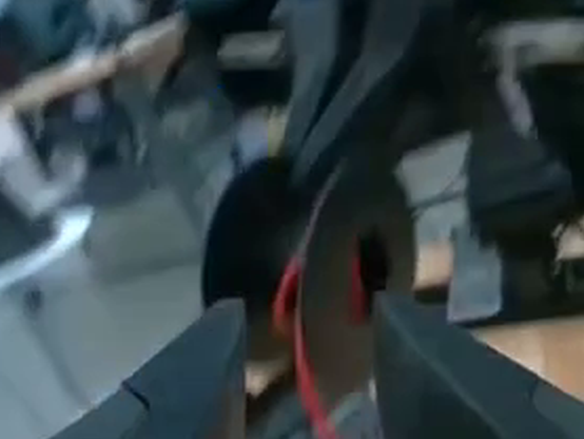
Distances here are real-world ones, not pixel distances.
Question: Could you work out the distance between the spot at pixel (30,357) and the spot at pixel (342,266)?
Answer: It comes to 296 centimeters.

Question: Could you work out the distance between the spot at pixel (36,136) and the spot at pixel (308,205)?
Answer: It comes to 375 centimeters.

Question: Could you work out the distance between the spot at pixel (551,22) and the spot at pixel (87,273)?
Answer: It comes to 352 centimeters.

